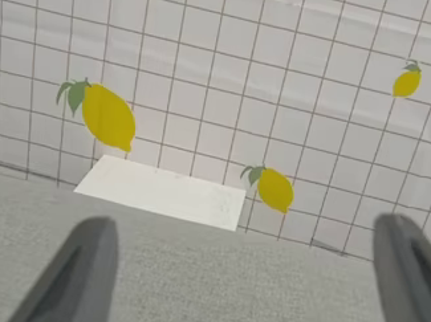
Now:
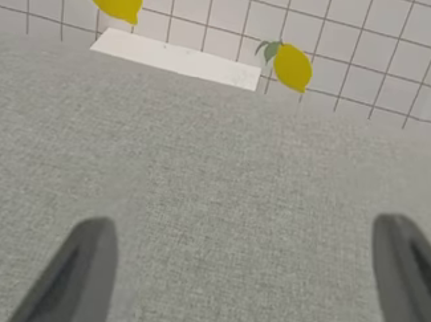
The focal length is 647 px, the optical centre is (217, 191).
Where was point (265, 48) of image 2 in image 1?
[250, 172]
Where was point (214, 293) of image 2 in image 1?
out of view
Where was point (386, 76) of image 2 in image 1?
[363, 196]
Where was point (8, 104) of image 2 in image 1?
[19, 256]
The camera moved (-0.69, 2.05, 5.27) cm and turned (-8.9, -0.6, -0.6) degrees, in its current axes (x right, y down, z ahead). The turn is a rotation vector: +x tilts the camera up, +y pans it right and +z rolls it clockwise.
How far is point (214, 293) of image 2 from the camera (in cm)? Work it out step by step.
In image 1: out of view, so can't triangulate
Depth ≈ 22.5 cm
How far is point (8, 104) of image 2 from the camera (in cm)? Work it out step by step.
In image 1: (19, 256)
Lens distortion: small
With the camera's turn undone = (19, 256) rotated by (8.9, 0.6, 0.6) degrees = (27, 153)
Shift in y = 153 − 104 = 49 px
Pixels from centre = 153 − 191 = -38 px
Depth = (focal length × move down − pixels from centre × move ahead) ÷ shift = (647 × 2.05 − (-38) × 5.27) ÷ 49 = (1326.35 − (-200.26)) ÷ 49 = 1526.61 ÷ 49 = 31.2 cm
